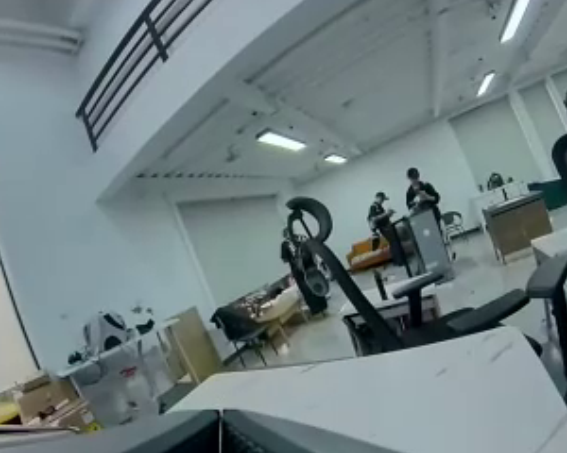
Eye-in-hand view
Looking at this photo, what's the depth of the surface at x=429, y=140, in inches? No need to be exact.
Roughly 200 in from the viewpoint.
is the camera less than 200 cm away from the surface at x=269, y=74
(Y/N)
N
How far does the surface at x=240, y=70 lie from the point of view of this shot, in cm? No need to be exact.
Looks like 203 cm.
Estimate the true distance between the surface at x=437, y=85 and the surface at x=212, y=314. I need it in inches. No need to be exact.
Looks like 177 in.
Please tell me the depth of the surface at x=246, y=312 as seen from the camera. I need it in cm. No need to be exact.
395 cm or so.
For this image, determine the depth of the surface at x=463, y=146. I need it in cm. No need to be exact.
Depth: 485 cm.
